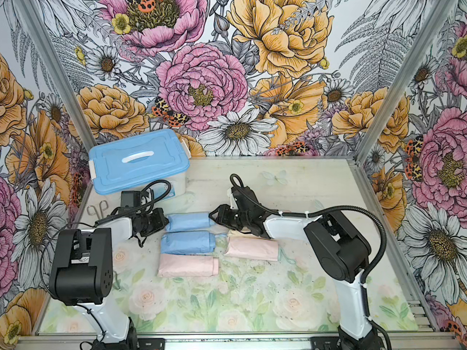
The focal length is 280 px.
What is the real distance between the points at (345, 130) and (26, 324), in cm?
132.9
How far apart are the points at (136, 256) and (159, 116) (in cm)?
55.5
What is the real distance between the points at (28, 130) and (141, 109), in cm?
40.2
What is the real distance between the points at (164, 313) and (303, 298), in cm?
42.9
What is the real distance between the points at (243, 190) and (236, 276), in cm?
29.2
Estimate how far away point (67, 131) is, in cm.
104.2
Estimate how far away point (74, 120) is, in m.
1.070
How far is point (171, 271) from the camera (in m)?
0.865
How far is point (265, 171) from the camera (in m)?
1.194
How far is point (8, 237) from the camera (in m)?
0.744
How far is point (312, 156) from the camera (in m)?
1.289
